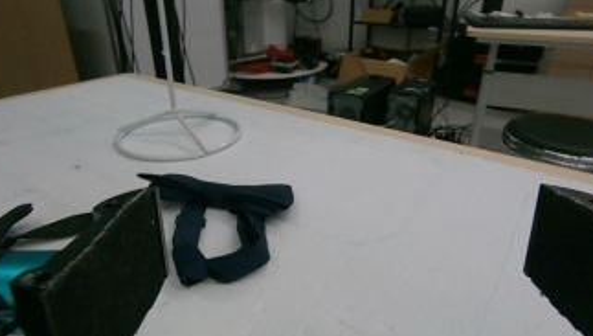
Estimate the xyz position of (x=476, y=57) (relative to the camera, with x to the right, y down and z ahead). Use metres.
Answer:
(1.142, -0.698, 2.538)

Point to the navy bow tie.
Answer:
[219,217]

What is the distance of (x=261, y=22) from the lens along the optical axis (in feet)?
10.300

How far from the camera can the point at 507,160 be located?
39.4cm

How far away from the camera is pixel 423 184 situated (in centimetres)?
34.8

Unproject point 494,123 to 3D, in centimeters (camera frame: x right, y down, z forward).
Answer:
(113.8, -25.2, 227.8)

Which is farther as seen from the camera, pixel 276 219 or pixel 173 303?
pixel 276 219

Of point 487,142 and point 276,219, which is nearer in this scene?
point 276,219

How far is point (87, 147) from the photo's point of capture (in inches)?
16.89

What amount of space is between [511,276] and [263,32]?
3170mm

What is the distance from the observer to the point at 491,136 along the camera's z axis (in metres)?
2.106

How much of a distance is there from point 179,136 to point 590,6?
7.536 ft

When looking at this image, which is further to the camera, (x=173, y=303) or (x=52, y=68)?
(x=52, y=68)

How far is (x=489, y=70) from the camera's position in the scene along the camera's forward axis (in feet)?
5.364

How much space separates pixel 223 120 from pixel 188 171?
0.140 metres

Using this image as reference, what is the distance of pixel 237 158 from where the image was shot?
40.1cm

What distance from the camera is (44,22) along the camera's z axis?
1875 millimetres

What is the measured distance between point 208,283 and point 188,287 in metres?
0.012
